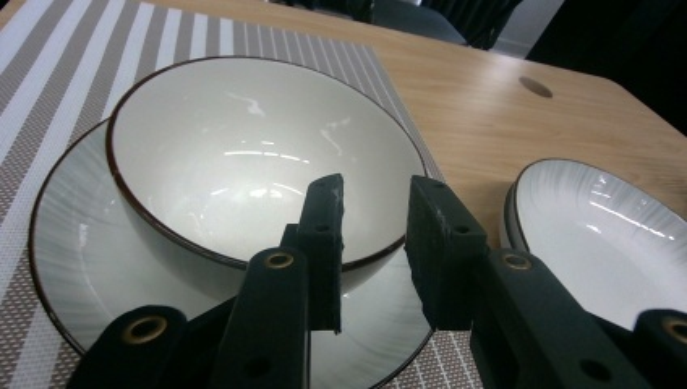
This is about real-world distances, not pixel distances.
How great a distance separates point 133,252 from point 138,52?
7.32 inches

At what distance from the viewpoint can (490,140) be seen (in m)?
0.334

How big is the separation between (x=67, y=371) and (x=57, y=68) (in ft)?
0.651

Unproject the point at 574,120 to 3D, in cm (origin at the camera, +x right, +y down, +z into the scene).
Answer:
(28.6, -9.2, 43.3)

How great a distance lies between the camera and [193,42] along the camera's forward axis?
0.970ft

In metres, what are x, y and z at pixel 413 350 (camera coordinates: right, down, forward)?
(0.027, 0.060, 0.135)

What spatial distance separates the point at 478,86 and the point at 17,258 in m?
0.429

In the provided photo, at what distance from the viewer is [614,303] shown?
22.0cm

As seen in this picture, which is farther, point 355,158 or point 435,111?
point 435,111

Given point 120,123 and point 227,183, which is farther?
point 227,183

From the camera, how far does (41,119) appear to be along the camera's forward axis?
0.197 meters

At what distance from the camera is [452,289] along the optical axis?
0.206 feet

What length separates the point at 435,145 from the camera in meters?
0.299

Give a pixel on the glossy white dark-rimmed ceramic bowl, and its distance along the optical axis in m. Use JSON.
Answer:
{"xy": [242, 154], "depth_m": 0.173}

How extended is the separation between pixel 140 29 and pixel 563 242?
362 millimetres

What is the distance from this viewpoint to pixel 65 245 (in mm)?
132

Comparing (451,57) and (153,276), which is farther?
(451,57)

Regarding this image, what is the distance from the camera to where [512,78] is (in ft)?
1.539
